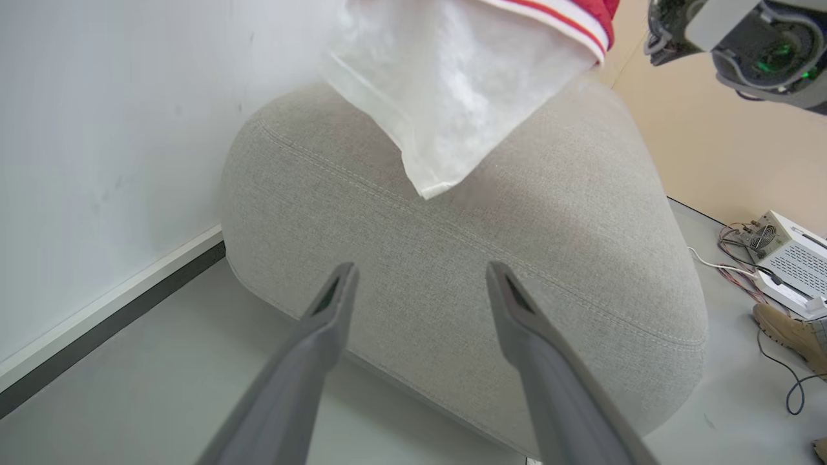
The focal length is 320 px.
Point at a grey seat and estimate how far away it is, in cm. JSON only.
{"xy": [555, 210], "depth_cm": 30.4}
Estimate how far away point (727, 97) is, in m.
1.154
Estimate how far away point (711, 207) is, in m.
1.391
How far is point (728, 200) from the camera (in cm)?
134.5
